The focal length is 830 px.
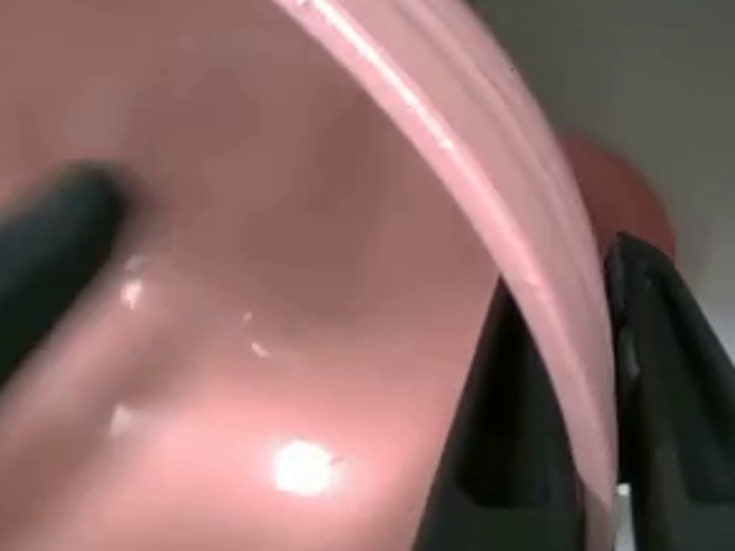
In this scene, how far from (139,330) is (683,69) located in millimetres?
321

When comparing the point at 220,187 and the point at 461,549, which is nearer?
the point at 461,549

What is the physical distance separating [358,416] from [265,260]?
3.4 centimetres

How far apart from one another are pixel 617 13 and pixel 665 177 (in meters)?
0.123

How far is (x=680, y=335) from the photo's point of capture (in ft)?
0.308

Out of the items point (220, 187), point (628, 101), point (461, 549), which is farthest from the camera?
point (628, 101)

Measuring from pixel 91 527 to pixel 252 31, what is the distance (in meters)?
0.099

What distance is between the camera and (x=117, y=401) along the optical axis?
0.566 ft

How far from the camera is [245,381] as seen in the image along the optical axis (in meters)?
0.167

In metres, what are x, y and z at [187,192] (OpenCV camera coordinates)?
(-0.032, -0.015, 0.159)

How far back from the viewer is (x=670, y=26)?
412 millimetres

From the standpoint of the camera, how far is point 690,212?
342 millimetres

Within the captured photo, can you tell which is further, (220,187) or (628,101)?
(628,101)

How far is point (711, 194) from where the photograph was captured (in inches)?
13.49

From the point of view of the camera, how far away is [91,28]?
0.136m

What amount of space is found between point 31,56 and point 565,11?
0.368 meters

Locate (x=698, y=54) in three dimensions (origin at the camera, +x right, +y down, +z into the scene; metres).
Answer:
(0.167, -0.113, 0.394)

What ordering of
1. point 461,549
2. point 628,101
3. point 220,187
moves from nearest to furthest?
point 461,549, point 220,187, point 628,101

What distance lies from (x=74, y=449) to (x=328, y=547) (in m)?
0.054

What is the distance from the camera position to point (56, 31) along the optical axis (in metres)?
0.137

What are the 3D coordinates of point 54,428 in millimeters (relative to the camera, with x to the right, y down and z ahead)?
(-59, 30, 171)

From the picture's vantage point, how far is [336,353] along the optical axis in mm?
158
